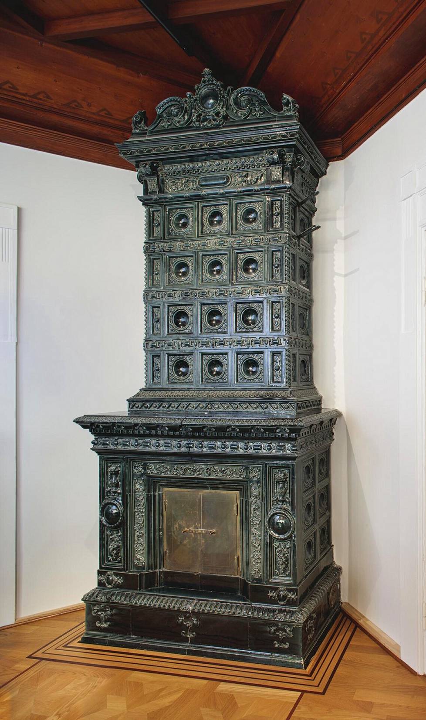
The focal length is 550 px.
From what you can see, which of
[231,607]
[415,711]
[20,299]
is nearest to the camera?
[415,711]

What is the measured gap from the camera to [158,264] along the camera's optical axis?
125 inches

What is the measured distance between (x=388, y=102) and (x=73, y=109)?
6.01 feet

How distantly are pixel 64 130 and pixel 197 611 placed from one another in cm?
290

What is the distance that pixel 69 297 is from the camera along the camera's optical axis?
351cm

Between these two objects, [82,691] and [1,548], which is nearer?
[82,691]

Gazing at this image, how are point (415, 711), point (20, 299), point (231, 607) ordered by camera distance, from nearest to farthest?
point (415, 711) < point (231, 607) < point (20, 299)

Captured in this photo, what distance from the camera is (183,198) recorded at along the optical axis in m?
3.14

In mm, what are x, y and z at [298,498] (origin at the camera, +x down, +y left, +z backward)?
(703, -435, -2803)

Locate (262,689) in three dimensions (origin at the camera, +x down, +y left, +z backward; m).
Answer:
(1.50, -0.23, -2.51)

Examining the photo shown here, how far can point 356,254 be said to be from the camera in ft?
10.9

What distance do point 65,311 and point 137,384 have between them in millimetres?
661

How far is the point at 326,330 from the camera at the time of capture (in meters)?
3.50

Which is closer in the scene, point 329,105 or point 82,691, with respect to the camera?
point 82,691

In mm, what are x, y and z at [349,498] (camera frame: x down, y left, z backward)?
(848, -838, -3385)

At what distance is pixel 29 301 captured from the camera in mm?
3393

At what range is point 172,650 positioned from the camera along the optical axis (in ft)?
9.34

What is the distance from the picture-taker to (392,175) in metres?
2.96

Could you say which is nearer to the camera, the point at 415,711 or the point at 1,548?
the point at 415,711

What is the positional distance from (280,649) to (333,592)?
0.62 m

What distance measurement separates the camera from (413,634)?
8.75 ft

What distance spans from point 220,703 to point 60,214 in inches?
112

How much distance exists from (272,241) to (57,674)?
2.43m
